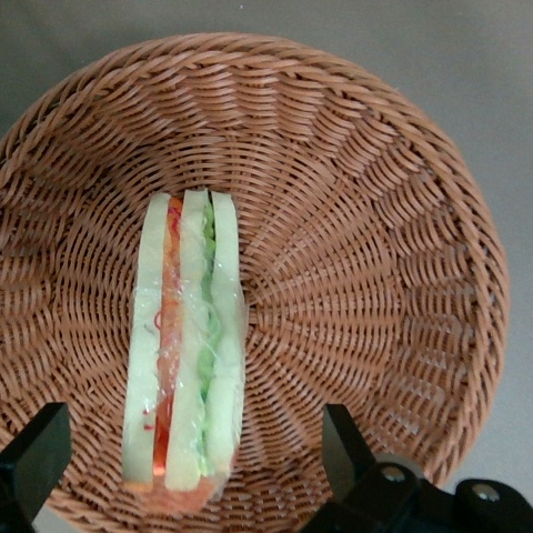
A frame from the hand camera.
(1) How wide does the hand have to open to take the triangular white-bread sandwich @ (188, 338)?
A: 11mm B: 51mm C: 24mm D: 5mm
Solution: B
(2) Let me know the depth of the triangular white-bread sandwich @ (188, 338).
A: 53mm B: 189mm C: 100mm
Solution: B
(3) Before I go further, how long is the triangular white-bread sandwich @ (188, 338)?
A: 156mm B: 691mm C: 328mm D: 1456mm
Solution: A
